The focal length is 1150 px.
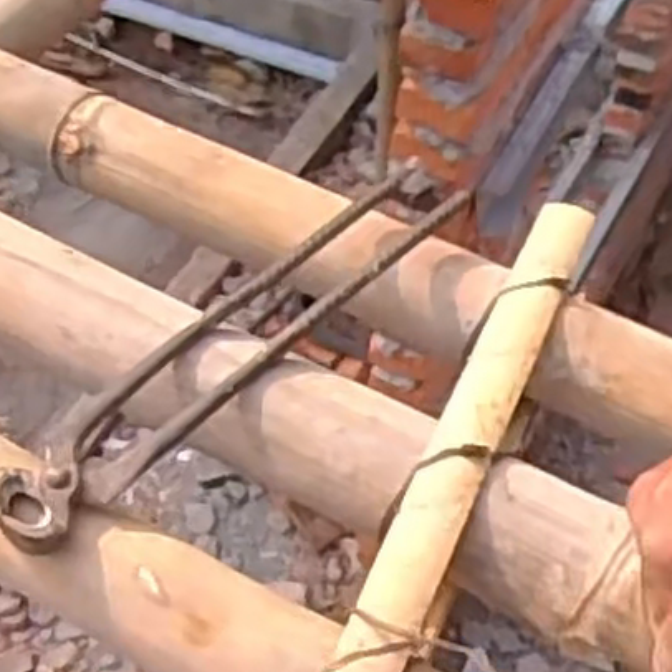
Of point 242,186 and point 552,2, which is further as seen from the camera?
point 552,2

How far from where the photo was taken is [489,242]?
1.480 metres

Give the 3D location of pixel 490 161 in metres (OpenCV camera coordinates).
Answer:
(0.186, -0.212, 1.419)

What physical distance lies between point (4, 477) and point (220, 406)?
113 mm

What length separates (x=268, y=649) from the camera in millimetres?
515

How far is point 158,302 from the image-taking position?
631mm

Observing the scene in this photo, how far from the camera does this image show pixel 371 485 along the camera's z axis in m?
0.571

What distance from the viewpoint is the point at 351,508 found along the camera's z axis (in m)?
0.580

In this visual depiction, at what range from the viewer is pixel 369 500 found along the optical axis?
0.574 meters

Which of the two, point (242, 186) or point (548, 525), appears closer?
point (548, 525)

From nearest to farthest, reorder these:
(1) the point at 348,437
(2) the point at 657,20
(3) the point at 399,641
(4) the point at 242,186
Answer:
(3) the point at 399,641 → (1) the point at 348,437 → (4) the point at 242,186 → (2) the point at 657,20

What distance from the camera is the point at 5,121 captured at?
743 mm

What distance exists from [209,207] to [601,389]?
0.256 metres

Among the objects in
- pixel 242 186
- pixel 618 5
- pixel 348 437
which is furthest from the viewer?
pixel 618 5

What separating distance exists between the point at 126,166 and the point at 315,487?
0.259 meters

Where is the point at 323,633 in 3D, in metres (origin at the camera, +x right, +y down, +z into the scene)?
(-0.006, 0.137, 0.530)

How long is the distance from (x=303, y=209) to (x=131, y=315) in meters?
0.145

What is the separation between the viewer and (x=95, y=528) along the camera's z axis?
0.543 meters

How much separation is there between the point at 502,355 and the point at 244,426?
0.138 metres

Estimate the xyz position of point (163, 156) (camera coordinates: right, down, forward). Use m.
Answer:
(-0.109, -0.113, 0.714)

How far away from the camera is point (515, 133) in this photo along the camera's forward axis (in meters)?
1.483

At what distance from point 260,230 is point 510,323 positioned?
0.167 m

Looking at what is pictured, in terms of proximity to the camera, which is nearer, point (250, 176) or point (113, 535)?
point (113, 535)
